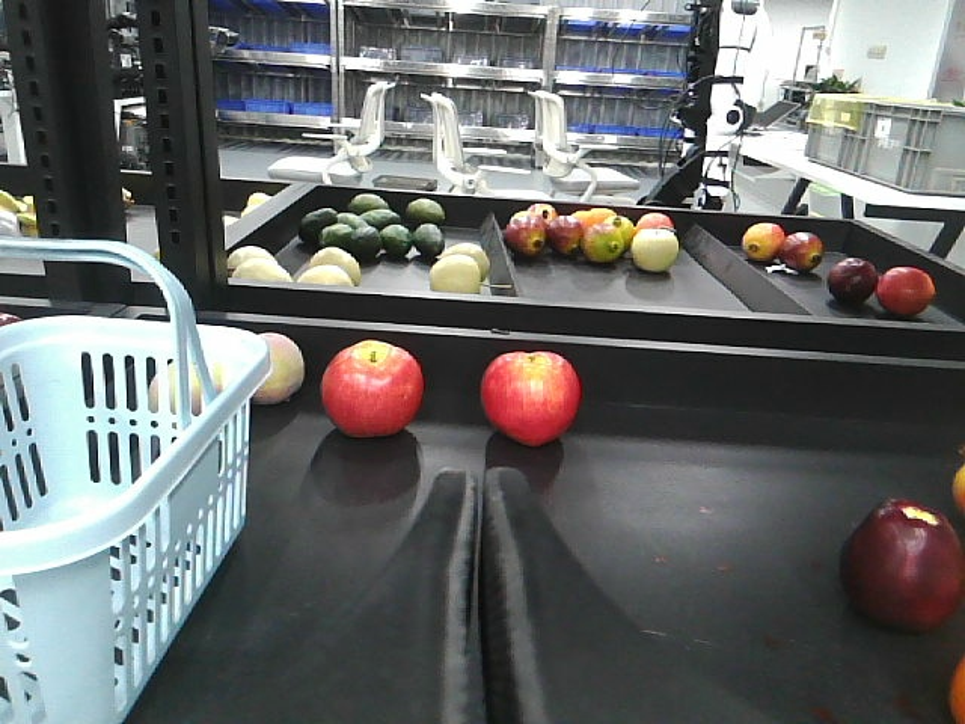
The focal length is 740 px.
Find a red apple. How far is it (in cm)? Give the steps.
Pixel: (373, 385)
Endpoints: (321, 388), (422, 388)
Span in pixels = 422 - 321 = 101 px
True span: about 9.6 cm
Distance = focal length * true span / span in pixels = 740 * 9.6 / 101 = 70.3 cm
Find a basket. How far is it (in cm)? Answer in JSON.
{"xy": [98, 444], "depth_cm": 58.7}
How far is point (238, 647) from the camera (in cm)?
46.9
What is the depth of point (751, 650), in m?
0.49
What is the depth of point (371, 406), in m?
0.69
